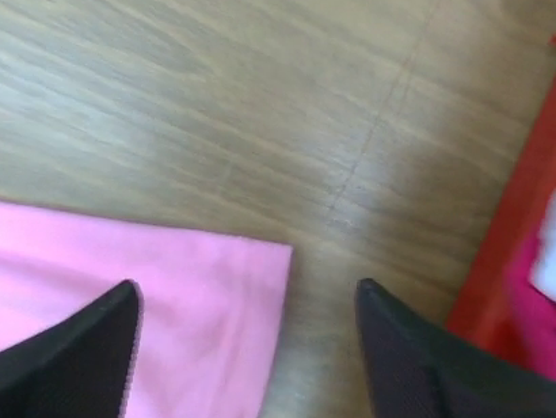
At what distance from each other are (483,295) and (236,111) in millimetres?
120

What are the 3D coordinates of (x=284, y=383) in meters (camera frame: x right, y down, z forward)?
(0.003, 0.075, 0.229)

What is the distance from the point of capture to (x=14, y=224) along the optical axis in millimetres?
219

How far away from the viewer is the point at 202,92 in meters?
0.218

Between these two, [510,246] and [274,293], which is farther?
[274,293]

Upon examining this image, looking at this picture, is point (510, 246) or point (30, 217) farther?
point (30, 217)

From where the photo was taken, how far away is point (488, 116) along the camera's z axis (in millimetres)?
223

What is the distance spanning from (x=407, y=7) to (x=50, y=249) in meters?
0.178

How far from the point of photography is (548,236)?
0.131 m

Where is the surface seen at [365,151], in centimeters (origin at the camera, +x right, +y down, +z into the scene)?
(3.6, -2.4, 22.3)

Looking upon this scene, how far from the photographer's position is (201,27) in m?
0.216

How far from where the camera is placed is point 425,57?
0.724 feet

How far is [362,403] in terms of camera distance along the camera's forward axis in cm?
23.1

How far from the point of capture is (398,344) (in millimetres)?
104

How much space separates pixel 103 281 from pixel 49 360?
138mm

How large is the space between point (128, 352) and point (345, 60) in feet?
0.474

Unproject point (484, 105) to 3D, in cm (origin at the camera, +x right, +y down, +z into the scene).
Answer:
(8.6, -4.3, 22.3)

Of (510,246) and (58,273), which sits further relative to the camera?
(58,273)

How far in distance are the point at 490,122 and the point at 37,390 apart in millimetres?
200

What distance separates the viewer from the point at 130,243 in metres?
0.221

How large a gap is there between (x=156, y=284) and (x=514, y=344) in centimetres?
14.0
